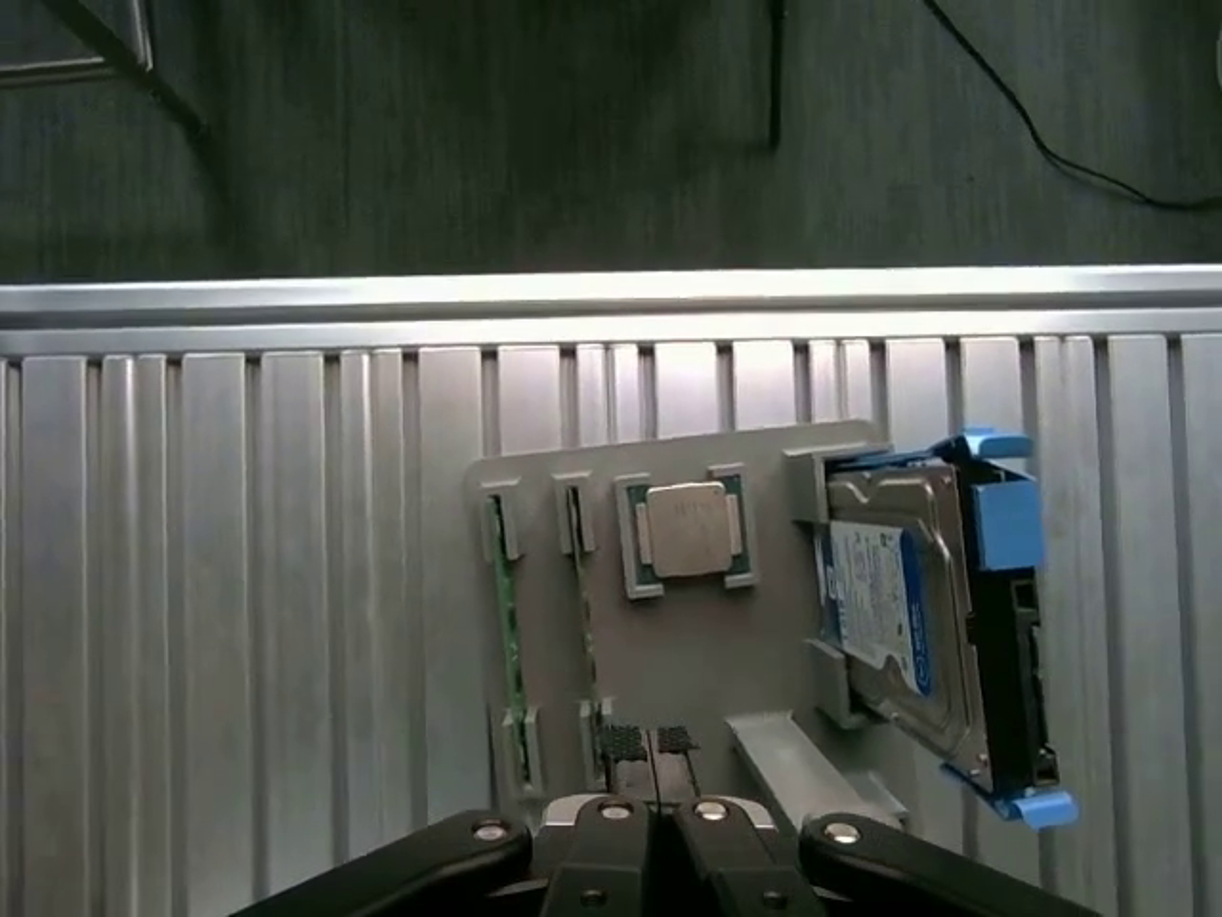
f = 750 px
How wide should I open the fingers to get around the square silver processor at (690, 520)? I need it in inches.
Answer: 1.8 in.
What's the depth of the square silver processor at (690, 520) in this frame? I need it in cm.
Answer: 36.0 cm.
